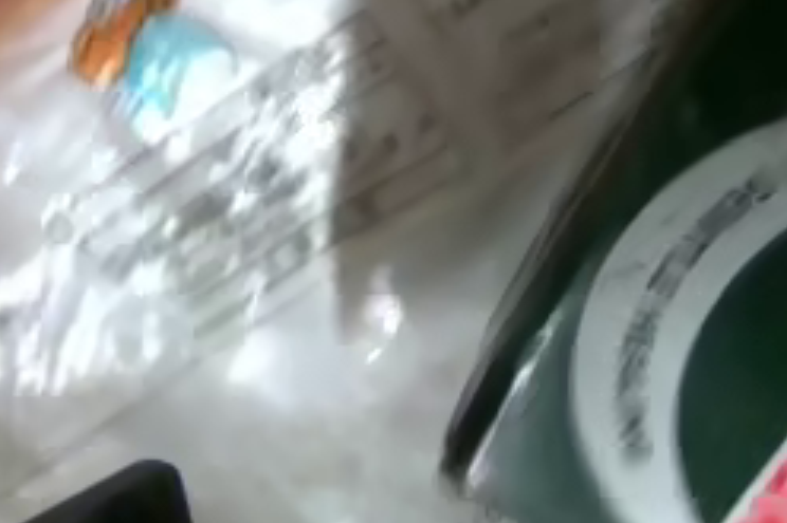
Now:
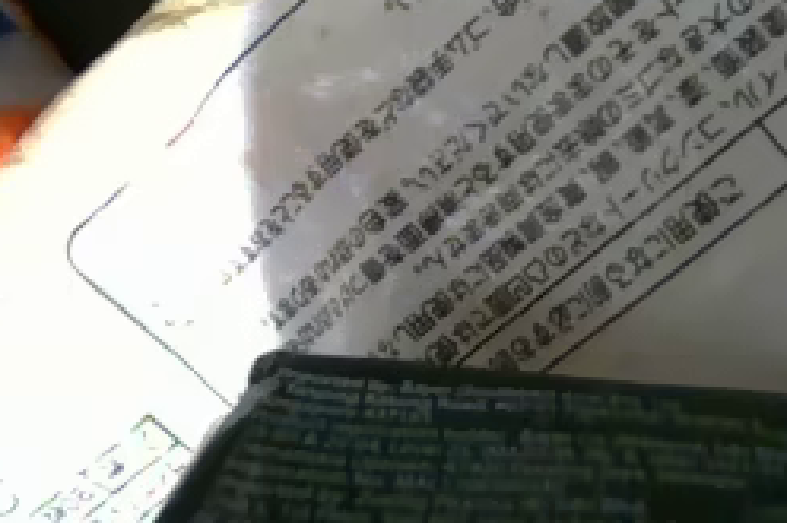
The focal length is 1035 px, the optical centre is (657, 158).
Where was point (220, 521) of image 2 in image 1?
on the gripper
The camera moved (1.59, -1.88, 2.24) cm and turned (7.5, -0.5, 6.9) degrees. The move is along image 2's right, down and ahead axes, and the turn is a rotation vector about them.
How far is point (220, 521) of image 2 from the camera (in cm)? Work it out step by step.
In image 1: it moves with the camera, so can't triangulate
Estimated depth ~ 6.8 cm
